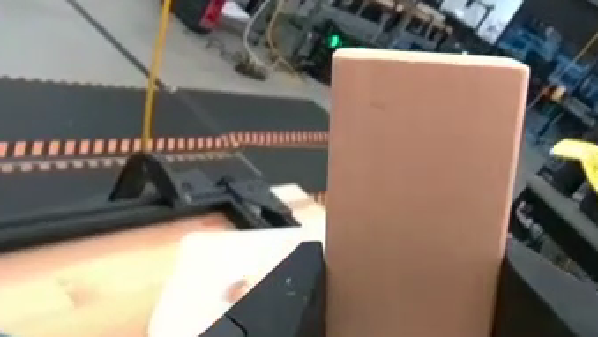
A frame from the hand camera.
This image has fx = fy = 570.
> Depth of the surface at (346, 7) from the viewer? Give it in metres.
about 4.6 m
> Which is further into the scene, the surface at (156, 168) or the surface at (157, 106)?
the surface at (157, 106)
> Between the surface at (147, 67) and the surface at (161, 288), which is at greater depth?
the surface at (147, 67)
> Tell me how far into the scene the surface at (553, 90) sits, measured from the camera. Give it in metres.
about 5.1 m
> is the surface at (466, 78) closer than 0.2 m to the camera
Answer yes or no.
yes
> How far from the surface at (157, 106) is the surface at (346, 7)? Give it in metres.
about 2.4 m
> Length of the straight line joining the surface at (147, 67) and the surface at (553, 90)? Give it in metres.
about 3.8 m
